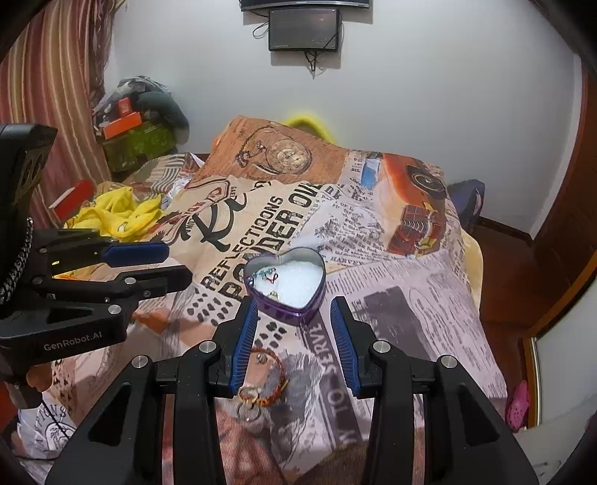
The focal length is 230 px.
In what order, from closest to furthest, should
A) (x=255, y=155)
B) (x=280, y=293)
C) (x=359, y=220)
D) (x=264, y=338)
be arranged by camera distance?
(x=264, y=338) < (x=280, y=293) < (x=359, y=220) < (x=255, y=155)

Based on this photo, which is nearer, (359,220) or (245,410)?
(245,410)

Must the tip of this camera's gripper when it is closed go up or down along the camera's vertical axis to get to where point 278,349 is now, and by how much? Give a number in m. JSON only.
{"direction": "down", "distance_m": 0.070}

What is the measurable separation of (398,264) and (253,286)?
0.22 metres

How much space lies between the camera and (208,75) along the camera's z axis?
1.17 meters

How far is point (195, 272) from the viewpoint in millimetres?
292

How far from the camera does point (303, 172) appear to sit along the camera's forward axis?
1.934 feet

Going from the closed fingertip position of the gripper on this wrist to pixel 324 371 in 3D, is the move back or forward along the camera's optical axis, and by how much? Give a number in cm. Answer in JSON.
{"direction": "forward", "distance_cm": 7.2}

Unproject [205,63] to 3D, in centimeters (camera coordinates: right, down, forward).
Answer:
(-57.7, -123.8, 111.1)

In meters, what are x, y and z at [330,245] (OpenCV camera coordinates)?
(0.058, -0.002, 0.344)

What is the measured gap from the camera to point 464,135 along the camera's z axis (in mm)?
1004

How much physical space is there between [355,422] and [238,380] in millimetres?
160

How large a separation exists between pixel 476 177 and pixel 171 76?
2.30m

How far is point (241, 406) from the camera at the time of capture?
173mm

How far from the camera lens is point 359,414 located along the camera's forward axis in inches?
6.37

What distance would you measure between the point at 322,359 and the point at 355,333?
0.15m

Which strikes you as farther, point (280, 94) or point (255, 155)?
point (280, 94)

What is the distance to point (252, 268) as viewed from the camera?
0.939ft

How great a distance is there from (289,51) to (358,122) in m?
0.61

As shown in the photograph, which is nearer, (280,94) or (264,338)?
(264,338)

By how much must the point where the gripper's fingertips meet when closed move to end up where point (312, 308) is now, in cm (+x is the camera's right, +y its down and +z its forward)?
(2.2, 3.1, 11.5)

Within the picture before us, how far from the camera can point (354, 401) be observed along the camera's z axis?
17.2 centimetres

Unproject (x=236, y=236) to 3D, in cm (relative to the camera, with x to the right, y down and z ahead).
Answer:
(-8.6, -1.6, 36.0)

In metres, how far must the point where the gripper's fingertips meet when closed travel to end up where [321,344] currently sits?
0.12

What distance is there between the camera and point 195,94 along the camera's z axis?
4.207 feet

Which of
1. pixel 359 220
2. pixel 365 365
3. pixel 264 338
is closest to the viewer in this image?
pixel 365 365

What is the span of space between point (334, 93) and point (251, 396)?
143.2 centimetres
